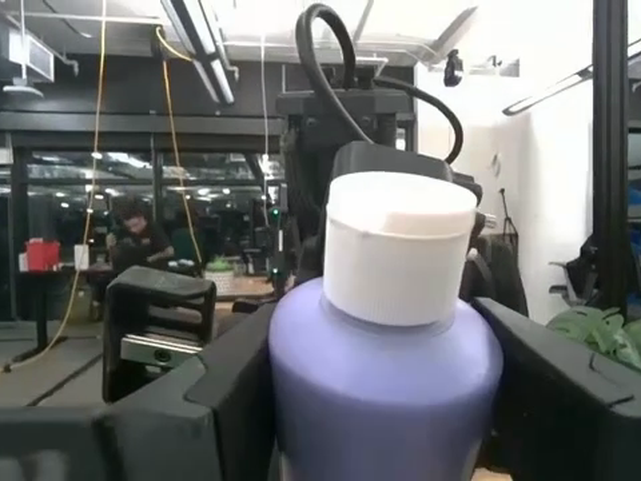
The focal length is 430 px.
Prompt: Give me the range from the camera to the surface at 64,75. Report lengths in m. A rough figure will do. Leave out the unit.
Response: 4.2

Prompt: Work out how far the surface at 601,428 is from the surface at 151,181. Report lengths in m. A rough figure will do. Leave out the unit.
Response: 4.5

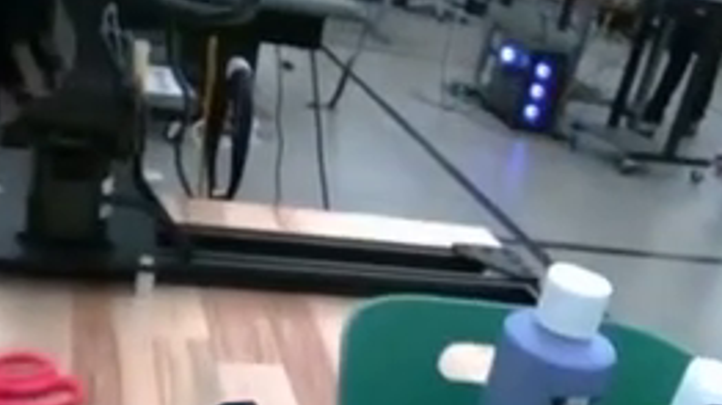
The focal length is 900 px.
Prompt: Give me the range from the camera to the surface at 671,92. Report lengths in m. A rough figure will do. Leave out the unit.
Response: 4.8

Prompt: Work out how far the surface at 671,92 is from the surface at 219,387. Report lengths in m. A rough figure will do. Leave out the unit.
Response: 4.6

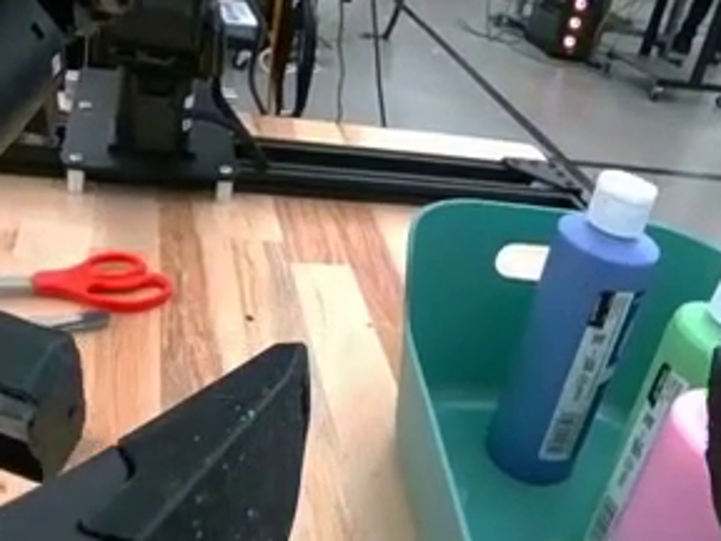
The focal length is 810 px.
Prompt: Give me the range from the camera to the surface at 707,376. Report lengths in m. A rough figure will do. Leave out the unit.
Response: 0.1

Prompt: Work out how far the surface at 116,211 is from the surface at 521,259. Report lengths in m. A rough figure will do. Leave out the unit.
Response: 0.3

